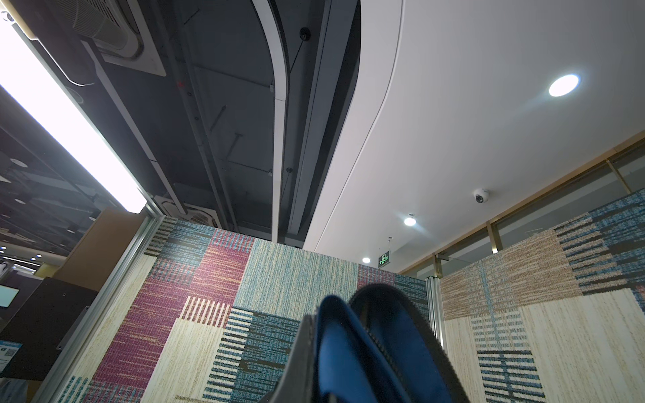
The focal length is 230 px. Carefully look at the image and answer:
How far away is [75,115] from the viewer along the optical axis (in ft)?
1.430

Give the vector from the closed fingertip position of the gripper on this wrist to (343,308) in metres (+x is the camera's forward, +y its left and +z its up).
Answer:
(0.001, -0.011, 0.008)

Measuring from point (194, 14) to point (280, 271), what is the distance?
97.89 inches

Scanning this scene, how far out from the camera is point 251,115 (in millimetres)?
2896

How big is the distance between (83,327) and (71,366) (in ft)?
0.262

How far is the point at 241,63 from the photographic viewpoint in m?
2.400

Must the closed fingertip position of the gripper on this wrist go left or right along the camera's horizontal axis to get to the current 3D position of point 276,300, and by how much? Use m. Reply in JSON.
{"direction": "left", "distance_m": 0.138}

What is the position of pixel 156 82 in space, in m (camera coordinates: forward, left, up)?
(2.314, 1.663, 1.112)

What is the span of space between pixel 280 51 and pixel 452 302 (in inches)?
58.09

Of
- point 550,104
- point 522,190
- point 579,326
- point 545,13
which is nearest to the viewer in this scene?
point 579,326

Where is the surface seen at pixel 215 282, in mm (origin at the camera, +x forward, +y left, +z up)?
(726, 332, -250)

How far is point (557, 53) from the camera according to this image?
45.71 inches

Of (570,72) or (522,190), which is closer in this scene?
(570,72)

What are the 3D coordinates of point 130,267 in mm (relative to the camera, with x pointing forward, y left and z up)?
(696, 579, -197)

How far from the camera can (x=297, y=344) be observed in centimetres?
7.5

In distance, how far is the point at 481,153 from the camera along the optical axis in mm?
1717

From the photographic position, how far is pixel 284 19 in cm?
205.3

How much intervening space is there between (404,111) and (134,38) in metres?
1.895

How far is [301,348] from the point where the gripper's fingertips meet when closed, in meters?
0.022

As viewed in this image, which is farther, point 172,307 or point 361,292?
point 172,307

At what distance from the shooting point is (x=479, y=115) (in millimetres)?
1483

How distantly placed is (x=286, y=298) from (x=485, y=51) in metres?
1.510

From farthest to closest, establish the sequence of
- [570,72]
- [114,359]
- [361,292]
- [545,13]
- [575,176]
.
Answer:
[575,176]
[570,72]
[545,13]
[114,359]
[361,292]

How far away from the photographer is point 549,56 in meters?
1.177

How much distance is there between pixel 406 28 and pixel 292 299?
1.348 meters

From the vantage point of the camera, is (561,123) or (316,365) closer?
(316,365)

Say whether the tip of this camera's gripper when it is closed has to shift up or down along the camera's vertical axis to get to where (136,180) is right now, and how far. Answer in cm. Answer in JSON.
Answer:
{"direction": "up", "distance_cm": 9.7}
